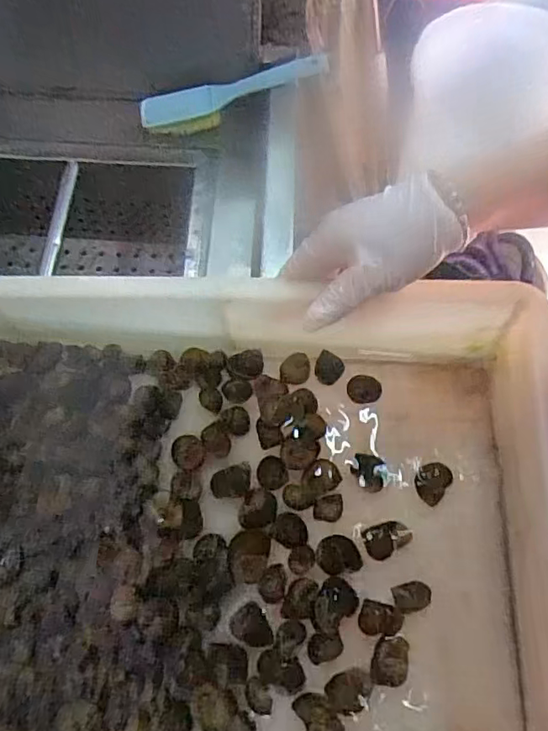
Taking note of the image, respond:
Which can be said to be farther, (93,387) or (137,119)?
(137,119)

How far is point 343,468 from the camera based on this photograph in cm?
39.6

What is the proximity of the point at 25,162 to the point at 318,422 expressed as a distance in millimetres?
519

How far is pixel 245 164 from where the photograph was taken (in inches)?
27.90

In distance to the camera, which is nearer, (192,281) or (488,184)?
(488,184)

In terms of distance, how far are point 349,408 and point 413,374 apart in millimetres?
59

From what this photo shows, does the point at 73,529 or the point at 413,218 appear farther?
the point at 73,529

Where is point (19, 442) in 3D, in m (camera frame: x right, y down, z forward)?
(-0.188, 0.057, 0.403)

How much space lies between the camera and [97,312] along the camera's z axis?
407 mm

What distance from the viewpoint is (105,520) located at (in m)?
0.37

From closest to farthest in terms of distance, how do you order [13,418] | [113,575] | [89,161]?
[113,575] → [13,418] → [89,161]

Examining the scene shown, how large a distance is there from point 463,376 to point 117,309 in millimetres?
268

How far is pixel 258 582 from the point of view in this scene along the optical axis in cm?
36.1

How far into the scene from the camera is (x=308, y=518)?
0.38 metres

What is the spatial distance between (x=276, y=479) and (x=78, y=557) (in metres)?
0.14

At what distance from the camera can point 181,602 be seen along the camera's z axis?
350 mm

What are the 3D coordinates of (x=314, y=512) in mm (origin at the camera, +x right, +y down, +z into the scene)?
(28, 103, 381)

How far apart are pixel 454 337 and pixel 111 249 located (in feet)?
1.79

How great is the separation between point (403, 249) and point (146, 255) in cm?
52.8

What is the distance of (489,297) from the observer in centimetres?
36.2

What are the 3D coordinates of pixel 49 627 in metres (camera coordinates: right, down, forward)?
(-0.140, 0.163, 0.338)

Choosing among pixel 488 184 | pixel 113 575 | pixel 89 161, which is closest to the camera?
pixel 488 184

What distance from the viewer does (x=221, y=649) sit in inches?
13.33
